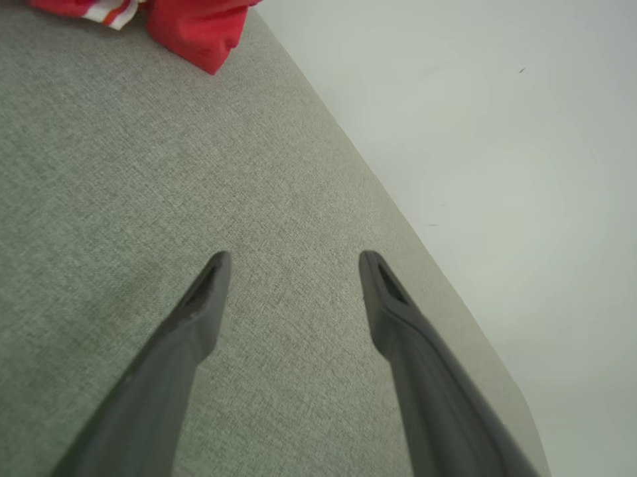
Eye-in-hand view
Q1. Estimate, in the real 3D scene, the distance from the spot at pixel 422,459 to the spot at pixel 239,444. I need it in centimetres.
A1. about 9.6 centimetres

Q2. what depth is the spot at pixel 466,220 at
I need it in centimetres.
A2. about 65.9 centimetres

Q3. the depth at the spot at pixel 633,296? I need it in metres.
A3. about 0.694 metres

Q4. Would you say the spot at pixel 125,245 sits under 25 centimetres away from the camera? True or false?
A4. true

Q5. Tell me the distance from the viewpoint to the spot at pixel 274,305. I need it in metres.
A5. about 0.169 metres

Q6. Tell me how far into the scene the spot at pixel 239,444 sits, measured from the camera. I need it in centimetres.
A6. about 12.8 centimetres

